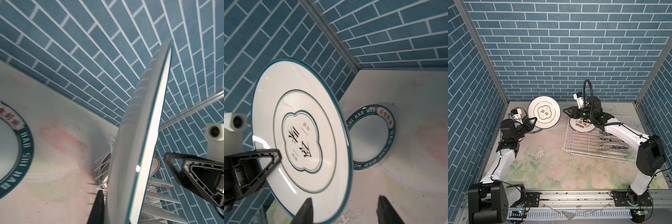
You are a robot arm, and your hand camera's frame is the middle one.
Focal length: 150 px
> how much left or right till im lined up with the green-lettered plate seen at column 370, row 136
Use inches. Reply in plain English.
Approximately 3.5 inches right.
> 7 inches forward along the gripper axis — would that still leave it short of the green-lettered plate seen at column 370, row 136? Reply YES or NO.
YES
